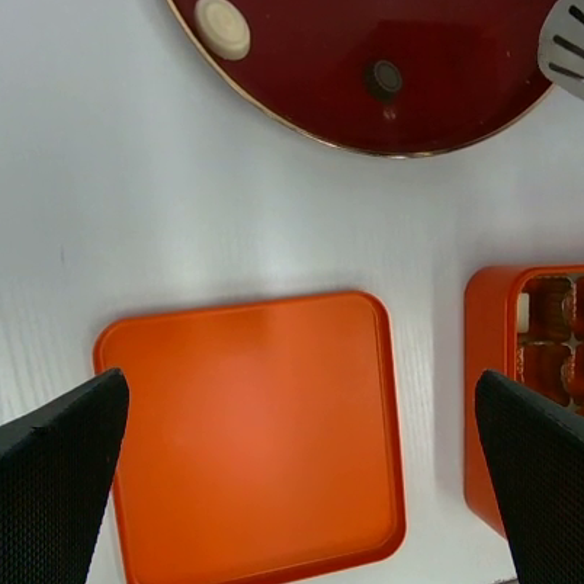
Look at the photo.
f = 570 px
Since the orange lid at <259, 477> won't move, the red plate at <455, 35> must go to the left in the image to meet it.
Toward the orange lid at <259, 477>, the red plate at <455, 35> must move in the image in this vertical direction: down.
